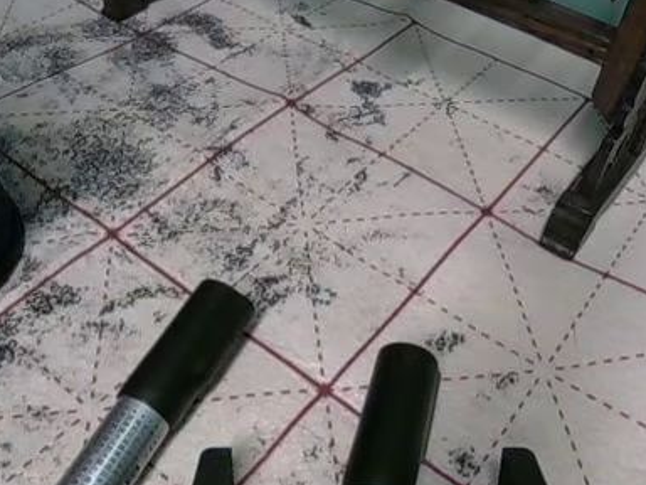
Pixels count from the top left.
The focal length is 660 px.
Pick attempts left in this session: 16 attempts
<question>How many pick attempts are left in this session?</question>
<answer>There are 16 attempts left in this session.</answer>
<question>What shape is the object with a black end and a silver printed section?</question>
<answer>A long cylinder</answer>
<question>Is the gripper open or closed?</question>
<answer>Open</answer>
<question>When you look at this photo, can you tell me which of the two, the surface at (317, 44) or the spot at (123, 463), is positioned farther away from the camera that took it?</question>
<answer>the surface at (317, 44)</answer>
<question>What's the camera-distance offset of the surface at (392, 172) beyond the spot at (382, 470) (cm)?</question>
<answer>10.1 cm.</answer>
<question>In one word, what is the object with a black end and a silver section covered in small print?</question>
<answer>Marker</answer>
